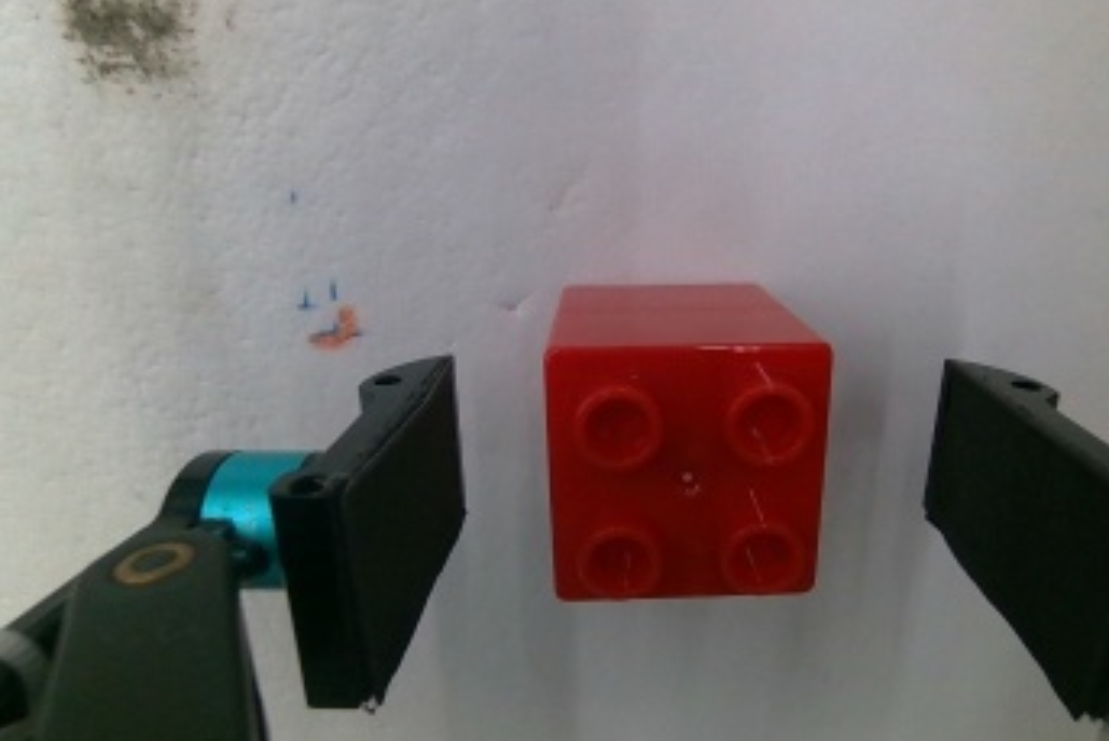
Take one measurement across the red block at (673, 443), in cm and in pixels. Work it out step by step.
Physical size ≈ 3.0 cm
Edges: (548, 443), (826, 443)
Apparent size = 826 − 548 = 278 px
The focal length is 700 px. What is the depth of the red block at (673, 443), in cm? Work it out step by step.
Depth = focal length × physical size ÷ apparent size = 700 × 3.0 ÷ 278 = 7.6 cm
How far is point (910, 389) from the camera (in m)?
0.115
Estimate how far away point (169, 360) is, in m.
0.111
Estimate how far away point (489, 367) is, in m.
0.113
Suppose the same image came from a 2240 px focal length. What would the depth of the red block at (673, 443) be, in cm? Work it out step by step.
Depth = focal length × physical size ÷ apparent size = 2240 × 3.0 ÷ 278 = 24.2 cm
